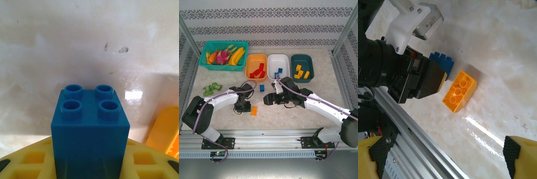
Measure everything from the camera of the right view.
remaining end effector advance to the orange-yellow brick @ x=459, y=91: 0.16 m
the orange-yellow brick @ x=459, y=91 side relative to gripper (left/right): right
